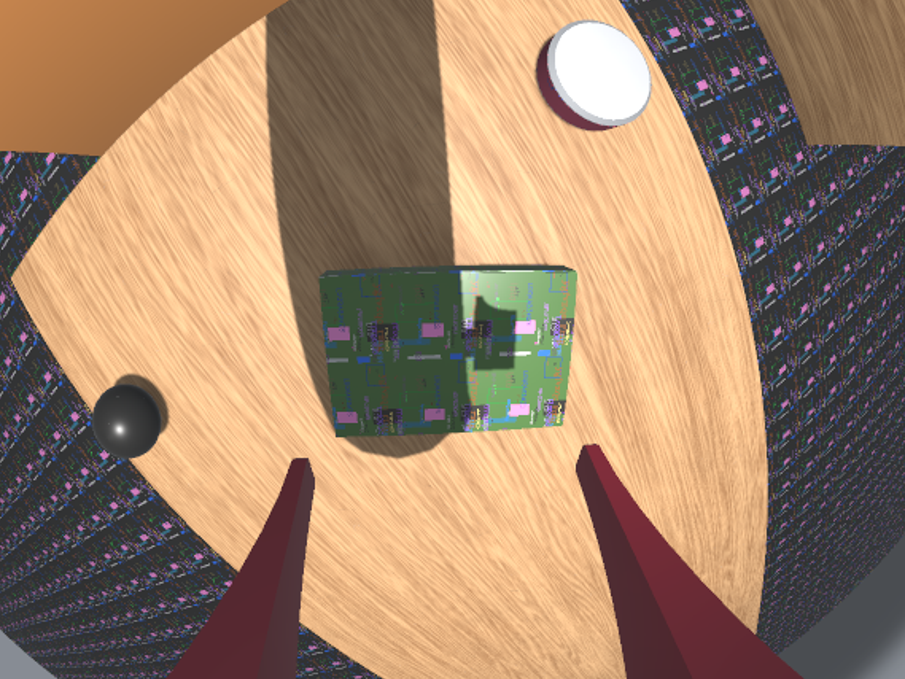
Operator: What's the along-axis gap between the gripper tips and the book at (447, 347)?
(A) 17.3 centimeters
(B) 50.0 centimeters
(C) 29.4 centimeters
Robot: A
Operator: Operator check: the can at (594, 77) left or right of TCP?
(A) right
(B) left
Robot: A
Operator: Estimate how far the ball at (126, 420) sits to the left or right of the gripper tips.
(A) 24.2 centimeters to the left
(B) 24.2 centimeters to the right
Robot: A
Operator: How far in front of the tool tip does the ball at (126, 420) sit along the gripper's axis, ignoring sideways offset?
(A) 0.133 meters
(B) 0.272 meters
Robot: A
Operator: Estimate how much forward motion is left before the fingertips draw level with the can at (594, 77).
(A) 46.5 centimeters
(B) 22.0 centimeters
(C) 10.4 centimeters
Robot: B
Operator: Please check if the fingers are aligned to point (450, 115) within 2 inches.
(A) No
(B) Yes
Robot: A
